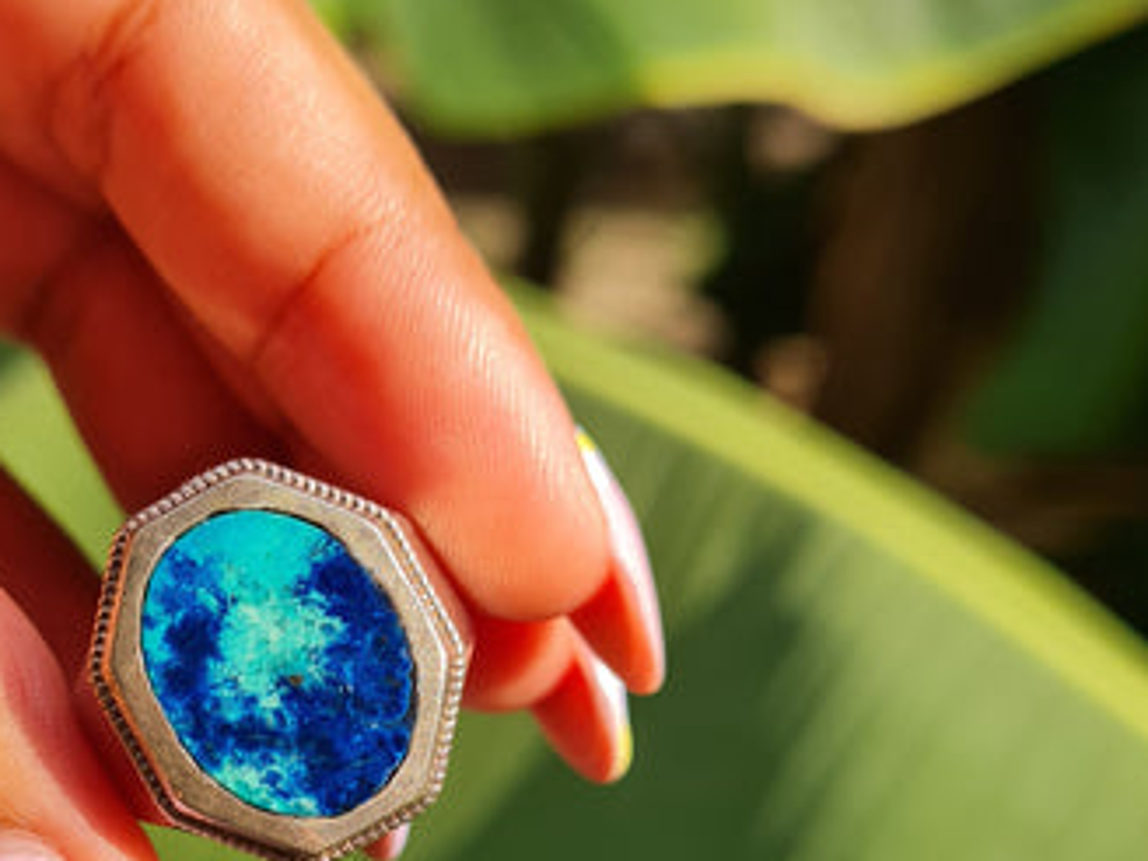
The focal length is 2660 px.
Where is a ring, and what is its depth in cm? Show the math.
Location: (278, 663)
Endpoints: (180, 488), (376, 838)
Apparent size = √((376 − 180)² + (838 − 488)²) = 401 px
Real size ≈ 2.4 cm
Distance = focal length × real size / apparent size = 2660 × 2.4 / 401 = 15.9 cm
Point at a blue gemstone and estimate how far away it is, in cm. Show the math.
Location: (278, 663)
Endpoints: (197, 526), (358, 803)
Apparent size = √((358 − 197)² + (803 − 526)²) = 320 px
Real size ≈ 1.9 cm
Distance = focal length × real size / apparent size = 2660 × 1.9 / 320 = 15.8 cm
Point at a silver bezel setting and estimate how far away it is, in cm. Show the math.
Location: (393, 582)
Endpoints: (190, 481), (372, 841)
Apparent size = √((372 − 190)² + (841 − 481)²) = 403 px
Real size ≈ 2.4 cm
Distance = focal length × real size / apparent size = 2660 × 2.4 / 403 = 15.8 cm
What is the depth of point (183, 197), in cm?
18.3
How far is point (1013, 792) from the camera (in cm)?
20.5
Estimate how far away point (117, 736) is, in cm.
15.6
